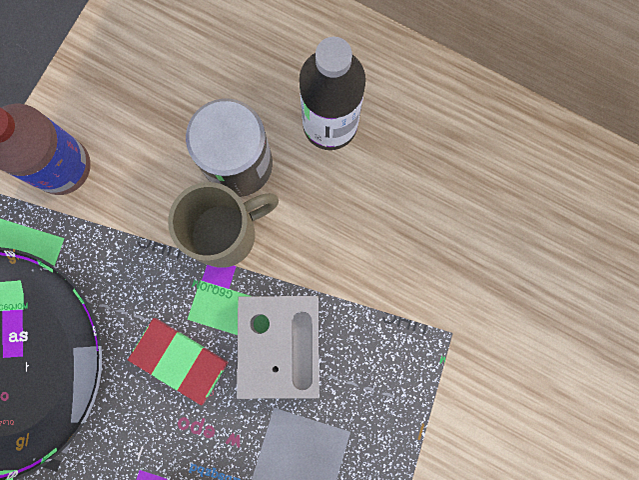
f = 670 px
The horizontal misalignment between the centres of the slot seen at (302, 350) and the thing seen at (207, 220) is 14.9 centimetres.
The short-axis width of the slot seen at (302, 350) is 2.0 centimetres.
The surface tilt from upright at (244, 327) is 89°.
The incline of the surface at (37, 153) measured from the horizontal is 58°.
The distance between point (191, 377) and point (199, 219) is 16.5 centimetres.
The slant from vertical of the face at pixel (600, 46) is 0°.
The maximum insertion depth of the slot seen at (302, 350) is 2.0 centimetres.
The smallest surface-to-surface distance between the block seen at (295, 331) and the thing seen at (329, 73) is 16.0 centimetres.
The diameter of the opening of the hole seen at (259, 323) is 2.0 centimetres.
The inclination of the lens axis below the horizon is 83°.
